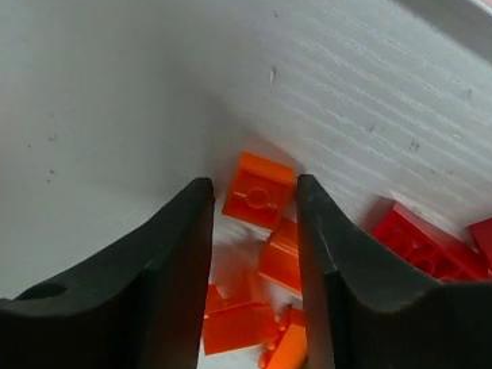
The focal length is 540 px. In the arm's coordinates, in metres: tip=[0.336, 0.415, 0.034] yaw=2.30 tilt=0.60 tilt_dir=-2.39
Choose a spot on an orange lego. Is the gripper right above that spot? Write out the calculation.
Orange lego: at (260, 195)
Where the gripper would land: (254, 187)
Offset right in the picture: about 0.001 m
Offset up in the picture: about -0.001 m
Picture right, in the arm's axes = (cos(yaw), sin(yaw)) = (cos(2.30), sin(2.30)) = (-0.666, 0.746)
Picture up, in the arm's axes = (-sin(yaw), cos(yaw)) = (-0.746, -0.666)
Move = offset right * picture right + offset up * picture up = 0.001 * (-0.666, 0.746) + (-0.001) * (-0.746, -0.666) = (0.000, 0.001) m
New position = tip + move = (0.336, 0.415) + (0.000, 0.001) = (0.336, 0.416) m
Distance to move = sqrt(0.000^2 + 0.001^2) = 0.001 m
Lined up (within 0.02 m)? 0.001 < 0.02, so yes
